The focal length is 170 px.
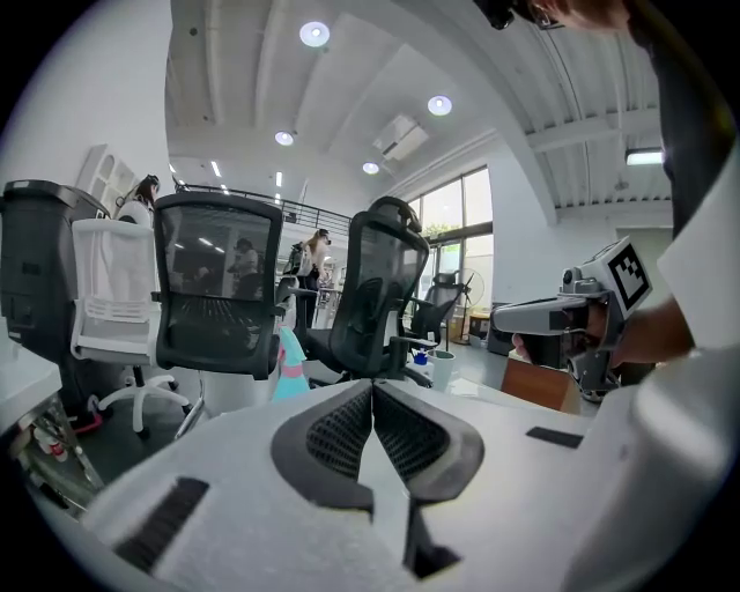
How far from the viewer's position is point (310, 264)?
6.087 ft

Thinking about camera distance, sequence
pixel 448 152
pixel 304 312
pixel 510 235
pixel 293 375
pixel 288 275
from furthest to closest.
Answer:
1. pixel 448 152
2. pixel 510 235
3. pixel 288 275
4. pixel 304 312
5. pixel 293 375

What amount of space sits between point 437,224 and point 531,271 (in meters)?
2.969

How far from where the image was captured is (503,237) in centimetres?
302.0

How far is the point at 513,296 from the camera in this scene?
284.9cm

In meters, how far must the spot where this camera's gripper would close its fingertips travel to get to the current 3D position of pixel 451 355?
0.412

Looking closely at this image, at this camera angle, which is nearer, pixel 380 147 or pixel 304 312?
pixel 304 312

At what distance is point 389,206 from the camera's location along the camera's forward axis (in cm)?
72.1

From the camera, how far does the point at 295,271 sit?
1.777 meters

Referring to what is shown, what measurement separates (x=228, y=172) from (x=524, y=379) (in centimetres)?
729.2

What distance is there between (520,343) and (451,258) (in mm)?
4882

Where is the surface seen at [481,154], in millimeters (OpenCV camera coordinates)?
(2739, -3488, 3165)

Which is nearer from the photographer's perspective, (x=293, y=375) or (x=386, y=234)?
(x=293, y=375)

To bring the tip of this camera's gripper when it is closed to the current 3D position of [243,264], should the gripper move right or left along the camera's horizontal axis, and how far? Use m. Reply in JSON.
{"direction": "left", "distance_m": 0.425}

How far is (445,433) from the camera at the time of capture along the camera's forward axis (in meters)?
0.048

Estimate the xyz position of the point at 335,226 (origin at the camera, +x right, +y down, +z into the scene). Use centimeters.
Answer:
(-118.3, -238.4, 568.7)

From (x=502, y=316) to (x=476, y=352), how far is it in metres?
3.179

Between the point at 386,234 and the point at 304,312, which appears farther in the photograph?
the point at 304,312

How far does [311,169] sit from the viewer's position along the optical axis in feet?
15.579

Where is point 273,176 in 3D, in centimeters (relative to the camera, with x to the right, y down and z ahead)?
(-302.0, -372.2, 440.8)

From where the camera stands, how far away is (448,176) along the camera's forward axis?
4.138 meters

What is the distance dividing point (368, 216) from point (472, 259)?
4.221 metres

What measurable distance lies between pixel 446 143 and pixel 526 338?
5558 mm

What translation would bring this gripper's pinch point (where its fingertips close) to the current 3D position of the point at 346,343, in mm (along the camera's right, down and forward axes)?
(-105, 142, 573)

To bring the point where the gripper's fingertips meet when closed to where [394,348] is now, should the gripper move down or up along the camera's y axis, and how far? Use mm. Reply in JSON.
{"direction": "down", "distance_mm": 58}

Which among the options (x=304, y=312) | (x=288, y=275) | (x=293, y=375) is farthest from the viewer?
(x=288, y=275)

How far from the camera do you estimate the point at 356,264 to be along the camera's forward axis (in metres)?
0.645
